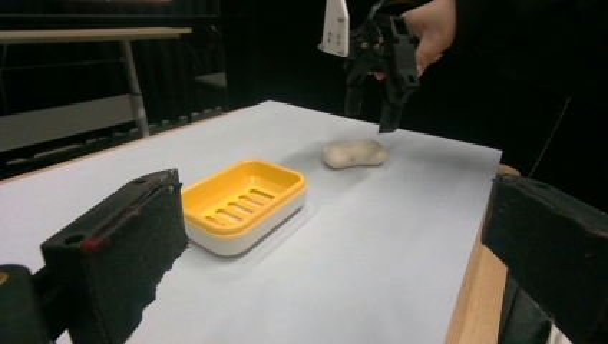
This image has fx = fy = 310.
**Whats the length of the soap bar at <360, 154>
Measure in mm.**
approx. 94 mm

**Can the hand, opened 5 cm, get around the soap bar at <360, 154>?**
yes

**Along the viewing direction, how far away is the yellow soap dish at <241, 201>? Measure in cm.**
approx. 34.7 cm

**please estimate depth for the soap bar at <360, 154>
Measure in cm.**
approx. 44.3 cm

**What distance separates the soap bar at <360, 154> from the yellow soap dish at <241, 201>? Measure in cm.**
approx. 18.7 cm

